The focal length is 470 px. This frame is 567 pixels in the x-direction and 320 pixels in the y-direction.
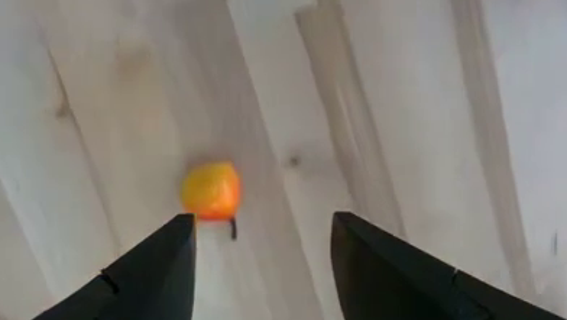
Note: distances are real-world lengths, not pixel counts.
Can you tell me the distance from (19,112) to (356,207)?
180mm

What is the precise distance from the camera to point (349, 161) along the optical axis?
26.0 cm

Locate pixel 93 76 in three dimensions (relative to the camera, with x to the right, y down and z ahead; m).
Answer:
(-0.091, -0.040, 0.218)

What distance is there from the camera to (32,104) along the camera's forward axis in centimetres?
21.3

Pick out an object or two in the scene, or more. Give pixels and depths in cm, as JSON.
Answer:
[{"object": "small orange-red fruit", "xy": [211, 190], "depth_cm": 21.9}]

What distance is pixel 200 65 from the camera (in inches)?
9.06

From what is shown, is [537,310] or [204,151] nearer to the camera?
[537,310]

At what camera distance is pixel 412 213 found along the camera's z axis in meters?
0.275

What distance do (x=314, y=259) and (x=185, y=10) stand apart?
0.487ft

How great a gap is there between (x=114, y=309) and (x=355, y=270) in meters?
0.048

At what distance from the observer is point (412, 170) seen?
27.0 centimetres

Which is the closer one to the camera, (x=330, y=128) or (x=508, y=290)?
(x=330, y=128)

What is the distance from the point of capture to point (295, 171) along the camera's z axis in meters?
0.253

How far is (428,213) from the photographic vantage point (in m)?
0.278

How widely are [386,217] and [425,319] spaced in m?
0.206

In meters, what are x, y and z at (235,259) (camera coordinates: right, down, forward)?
(-0.027, 0.054, 0.254)

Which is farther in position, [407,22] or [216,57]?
[407,22]

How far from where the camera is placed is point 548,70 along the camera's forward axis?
0.278 metres
